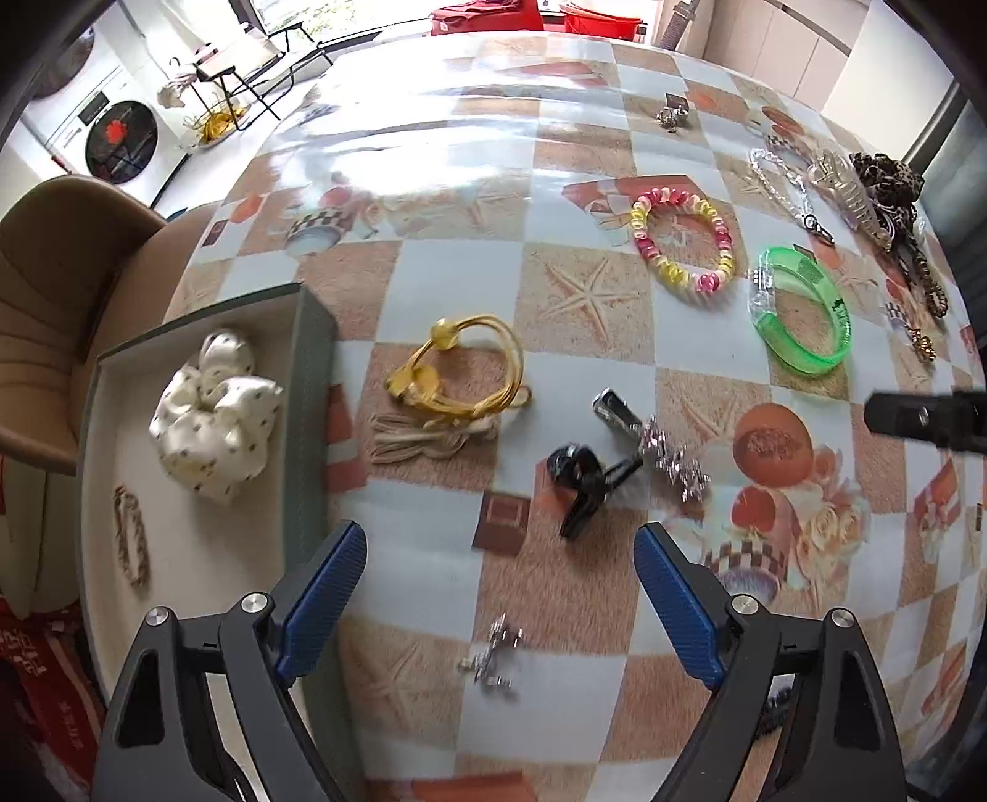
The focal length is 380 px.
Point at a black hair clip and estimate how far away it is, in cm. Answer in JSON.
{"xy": [574, 466], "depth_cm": 14.2}
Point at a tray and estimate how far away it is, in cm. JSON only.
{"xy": [210, 553], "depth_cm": 14.9}
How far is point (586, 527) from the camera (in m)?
0.15
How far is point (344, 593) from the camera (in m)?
0.09
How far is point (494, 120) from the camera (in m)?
0.21
